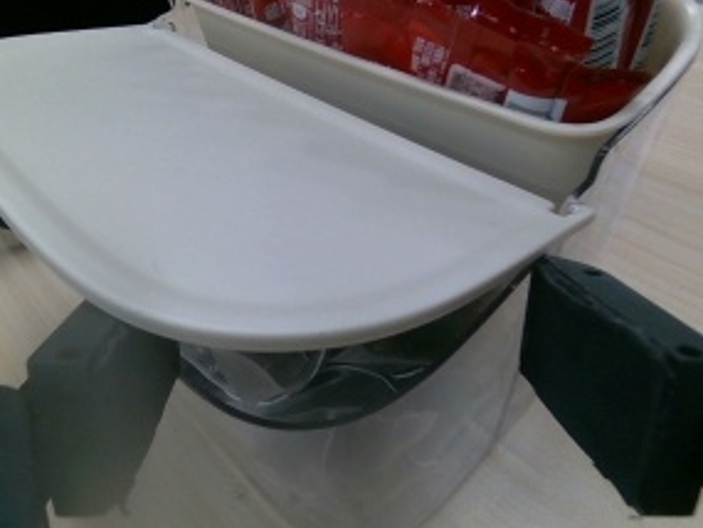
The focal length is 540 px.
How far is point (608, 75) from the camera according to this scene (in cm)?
11.1

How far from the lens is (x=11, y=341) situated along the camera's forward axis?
26.0cm

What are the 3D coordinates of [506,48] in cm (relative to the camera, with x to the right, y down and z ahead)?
(3.2, -4.5, 11.4)

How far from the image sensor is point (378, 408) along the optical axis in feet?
0.37

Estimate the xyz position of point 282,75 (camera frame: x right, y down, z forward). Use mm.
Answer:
(-21, -57, 161)

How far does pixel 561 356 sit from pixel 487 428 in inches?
3.72

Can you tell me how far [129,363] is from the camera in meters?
0.07

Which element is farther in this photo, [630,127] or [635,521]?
[635,521]

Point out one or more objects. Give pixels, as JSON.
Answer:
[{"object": "clear plastic cup", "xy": [363, 452]}]

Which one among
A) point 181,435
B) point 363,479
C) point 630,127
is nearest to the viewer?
point 630,127

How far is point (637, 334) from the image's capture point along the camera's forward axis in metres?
0.08

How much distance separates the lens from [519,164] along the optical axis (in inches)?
4.44

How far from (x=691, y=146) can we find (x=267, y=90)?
255 millimetres

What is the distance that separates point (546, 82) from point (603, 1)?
22 millimetres

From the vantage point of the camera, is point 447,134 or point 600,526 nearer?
point 447,134

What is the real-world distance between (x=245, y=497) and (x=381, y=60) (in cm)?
16.2

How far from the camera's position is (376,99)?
0.437ft

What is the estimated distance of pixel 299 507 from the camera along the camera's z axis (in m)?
0.16
